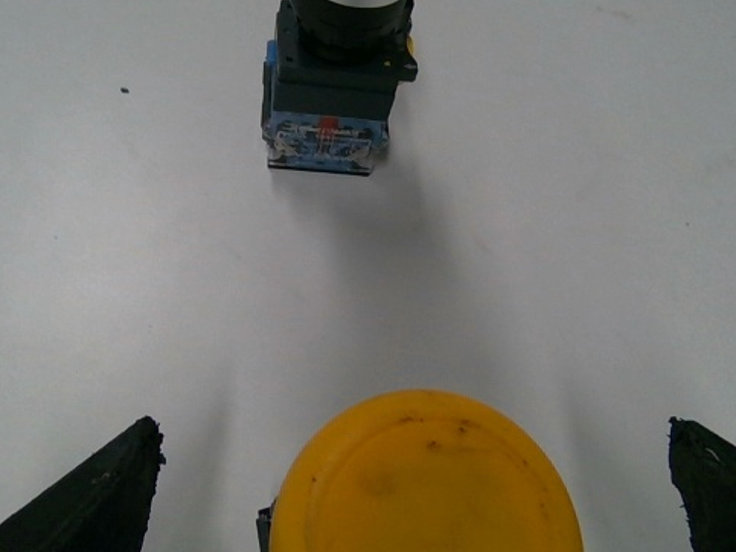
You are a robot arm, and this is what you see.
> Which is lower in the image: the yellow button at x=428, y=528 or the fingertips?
In the image, the yellow button at x=428, y=528 appears lower than the fingertips.
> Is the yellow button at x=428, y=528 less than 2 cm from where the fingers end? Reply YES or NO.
NO
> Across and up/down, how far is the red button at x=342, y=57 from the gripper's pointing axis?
Move the gripper 1.1 cm to the left and 4.8 cm up.
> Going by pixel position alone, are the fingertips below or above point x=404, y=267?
In the frame, the fingertips are below point x=404, y=267.
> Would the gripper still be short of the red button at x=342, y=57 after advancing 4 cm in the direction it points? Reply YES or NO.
YES
